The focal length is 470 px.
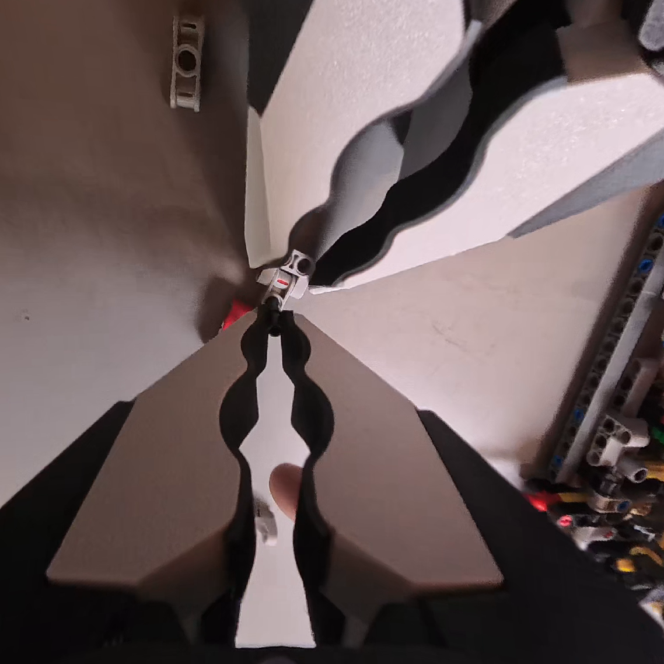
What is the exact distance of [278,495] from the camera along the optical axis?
14.1 centimetres

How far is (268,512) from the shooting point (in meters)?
0.201

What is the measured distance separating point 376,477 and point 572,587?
0.030 m

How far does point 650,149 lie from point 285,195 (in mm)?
72

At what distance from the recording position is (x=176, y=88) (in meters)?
0.130

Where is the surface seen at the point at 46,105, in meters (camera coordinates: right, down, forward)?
(-0.082, -0.064, 0.127)

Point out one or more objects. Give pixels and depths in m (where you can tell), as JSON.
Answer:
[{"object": "small black pin", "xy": [273, 318]}, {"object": "grey connector", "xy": [287, 278], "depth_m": 0.156}]

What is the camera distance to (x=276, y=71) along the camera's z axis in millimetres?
88

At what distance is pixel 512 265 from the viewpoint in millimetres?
184

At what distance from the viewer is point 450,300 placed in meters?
0.183

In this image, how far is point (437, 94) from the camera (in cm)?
14.1

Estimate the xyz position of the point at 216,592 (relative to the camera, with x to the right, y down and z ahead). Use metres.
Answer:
(-0.018, 0.040, 0.068)

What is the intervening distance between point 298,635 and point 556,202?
24.1 centimetres

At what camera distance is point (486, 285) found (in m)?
0.185
